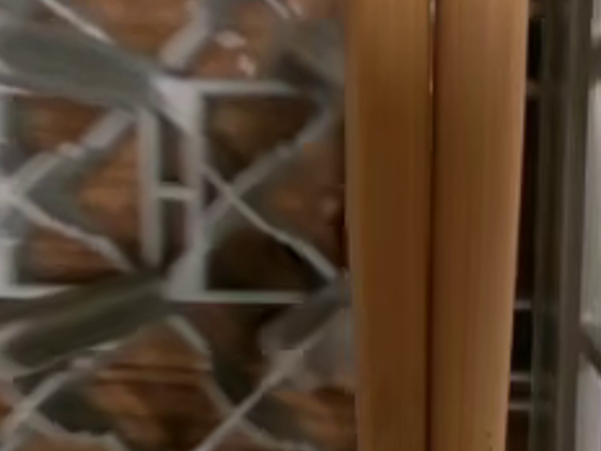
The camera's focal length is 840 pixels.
more distant: the surface at (260,200) or the surface at (387,226): The surface at (260,200).
point-to-point distance the surface at (387,226)–the surface at (260,200): 14.5 centimetres.
the surface at (573,14) vs the surface at (397,58) nearer: The surface at (397,58).
the surface at (273,294) distance to camera: 22.0 centimetres.
shallower of the surface at (591,130) and the surface at (384,219): The surface at (384,219).
true distance the surface at (384,219) to the surface at (591,130): 8.9 centimetres.
